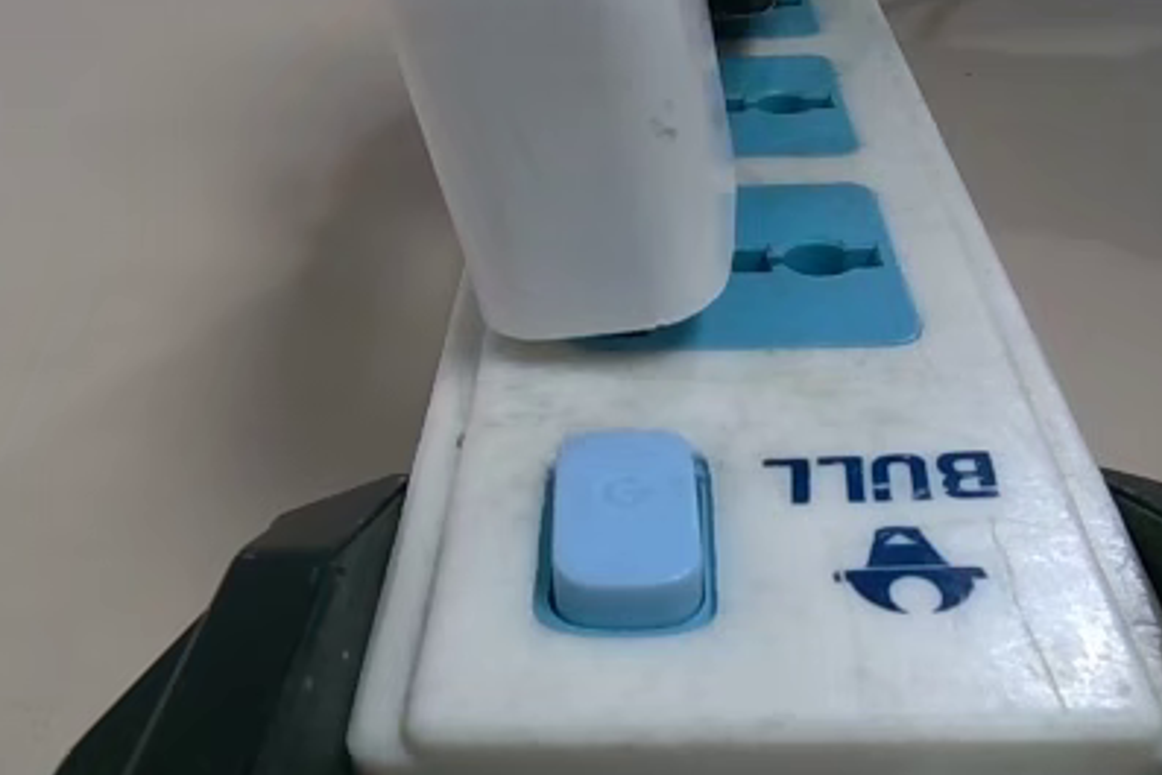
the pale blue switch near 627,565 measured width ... 1.1 centimetres
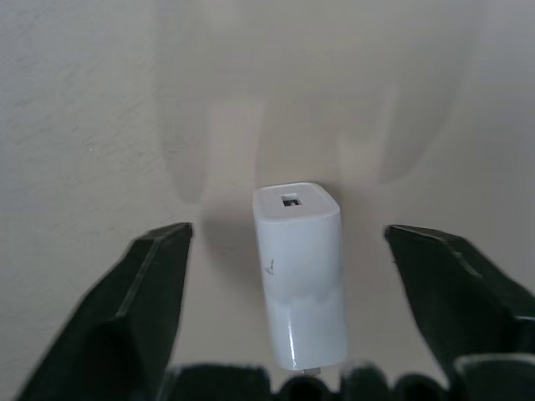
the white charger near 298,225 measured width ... 2.4 centimetres
